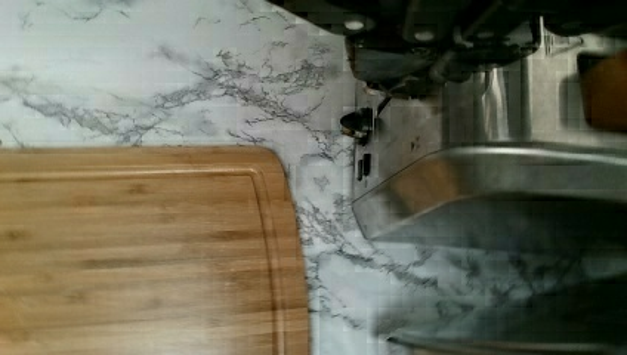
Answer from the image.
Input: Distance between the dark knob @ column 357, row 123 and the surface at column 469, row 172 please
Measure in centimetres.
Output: Around 12.4 centimetres.
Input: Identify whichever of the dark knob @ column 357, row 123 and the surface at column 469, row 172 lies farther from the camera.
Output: The dark knob @ column 357, row 123.
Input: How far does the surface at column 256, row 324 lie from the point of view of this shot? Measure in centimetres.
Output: Around 32.2 centimetres.
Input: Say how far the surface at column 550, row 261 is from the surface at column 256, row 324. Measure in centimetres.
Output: Around 25.8 centimetres.
